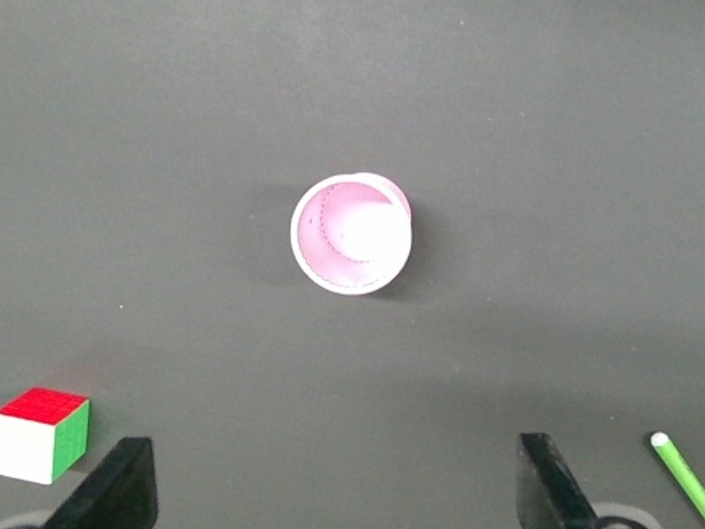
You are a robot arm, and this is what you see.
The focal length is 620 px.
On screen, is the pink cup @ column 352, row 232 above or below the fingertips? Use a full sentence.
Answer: In the 2D image, the pink cup @ column 352, row 232 is above the fingertips.
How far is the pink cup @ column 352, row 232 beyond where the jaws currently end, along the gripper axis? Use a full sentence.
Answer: Measured along the approach axis, the fingertips are short of the pink cup @ column 352, row 232 by 38.3 centimeters.
